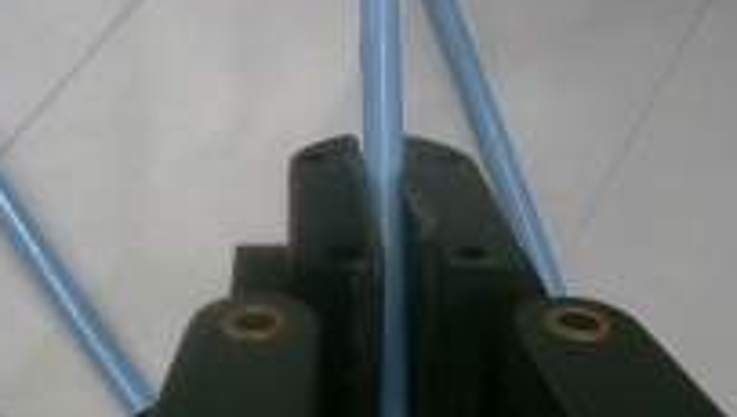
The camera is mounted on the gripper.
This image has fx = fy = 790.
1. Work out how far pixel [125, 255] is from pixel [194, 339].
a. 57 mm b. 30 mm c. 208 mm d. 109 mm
a. 57 mm
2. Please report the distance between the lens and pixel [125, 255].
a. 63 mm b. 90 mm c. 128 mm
c. 128 mm
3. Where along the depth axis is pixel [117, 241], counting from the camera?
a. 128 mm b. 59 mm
a. 128 mm
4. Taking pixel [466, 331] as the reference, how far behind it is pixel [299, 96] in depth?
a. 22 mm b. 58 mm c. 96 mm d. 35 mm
b. 58 mm
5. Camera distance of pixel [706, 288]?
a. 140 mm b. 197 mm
a. 140 mm
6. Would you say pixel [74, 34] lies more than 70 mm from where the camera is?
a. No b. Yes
b. Yes
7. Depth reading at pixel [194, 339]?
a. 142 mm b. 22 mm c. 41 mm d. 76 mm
d. 76 mm
